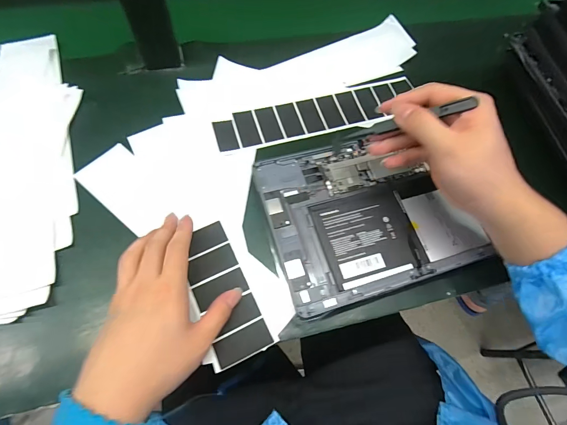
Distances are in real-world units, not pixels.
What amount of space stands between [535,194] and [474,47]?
14.14 inches

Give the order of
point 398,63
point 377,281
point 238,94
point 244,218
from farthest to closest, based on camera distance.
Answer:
1. point 398,63
2. point 238,94
3. point 244,218
4. point 377,281

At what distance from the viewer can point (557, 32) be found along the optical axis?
0.351 meters

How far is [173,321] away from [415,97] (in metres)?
0.262

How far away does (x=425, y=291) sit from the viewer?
315mm

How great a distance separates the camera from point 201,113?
380 mm

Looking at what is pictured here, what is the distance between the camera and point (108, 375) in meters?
0.221

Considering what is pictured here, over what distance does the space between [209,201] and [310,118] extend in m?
0.162

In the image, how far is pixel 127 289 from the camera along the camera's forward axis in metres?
0.262

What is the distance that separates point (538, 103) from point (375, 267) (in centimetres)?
31.4

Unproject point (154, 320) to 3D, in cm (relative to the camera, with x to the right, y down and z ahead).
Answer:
(-9.4, 7.9, 24.1)

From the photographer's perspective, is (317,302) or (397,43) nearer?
(317,302)

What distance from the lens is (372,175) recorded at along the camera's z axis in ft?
1.154

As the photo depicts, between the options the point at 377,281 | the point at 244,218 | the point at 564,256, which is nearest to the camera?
the point at 564,256

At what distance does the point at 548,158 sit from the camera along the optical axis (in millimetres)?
397

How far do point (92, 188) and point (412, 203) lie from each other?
1.108ft

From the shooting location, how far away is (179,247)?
288 mm

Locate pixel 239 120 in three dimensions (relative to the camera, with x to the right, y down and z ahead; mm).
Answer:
(-52, -110, 387)

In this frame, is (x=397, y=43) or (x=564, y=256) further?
(x=397, y=43)

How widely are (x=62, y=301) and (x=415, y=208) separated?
0.350 metres

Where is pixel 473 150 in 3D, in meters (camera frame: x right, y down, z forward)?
(0.145, -0.047, 0.240)

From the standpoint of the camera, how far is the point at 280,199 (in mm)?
331

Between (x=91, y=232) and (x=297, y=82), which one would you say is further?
(x=297, y=82)
